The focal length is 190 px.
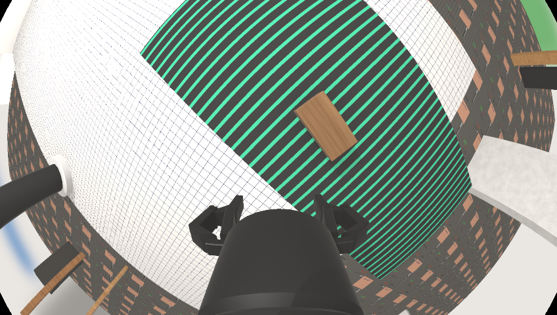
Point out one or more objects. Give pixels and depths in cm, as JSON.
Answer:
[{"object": "block", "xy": [326, 125], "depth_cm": 18.0}]

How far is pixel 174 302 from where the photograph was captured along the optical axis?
134.5 cm

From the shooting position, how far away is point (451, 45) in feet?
0.57

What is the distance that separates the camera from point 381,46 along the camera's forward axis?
183 mm

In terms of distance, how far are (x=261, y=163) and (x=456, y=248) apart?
2323 millimetres

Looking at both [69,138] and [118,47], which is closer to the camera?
[118,47]

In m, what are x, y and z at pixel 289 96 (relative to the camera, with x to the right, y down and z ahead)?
(0.012, -0.066, 0.200)

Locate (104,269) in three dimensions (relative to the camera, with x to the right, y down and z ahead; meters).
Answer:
(-2.024, 1.305, 1.310)

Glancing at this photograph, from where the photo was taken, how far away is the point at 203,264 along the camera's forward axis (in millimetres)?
257

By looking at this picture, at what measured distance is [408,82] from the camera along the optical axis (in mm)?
193

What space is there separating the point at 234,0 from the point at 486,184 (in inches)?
65.94

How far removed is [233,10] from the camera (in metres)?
0.17

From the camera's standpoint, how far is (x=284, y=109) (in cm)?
20.3

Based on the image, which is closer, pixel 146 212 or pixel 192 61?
pixel 192 61

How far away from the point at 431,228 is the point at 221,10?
0.45 m

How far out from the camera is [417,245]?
252 mm
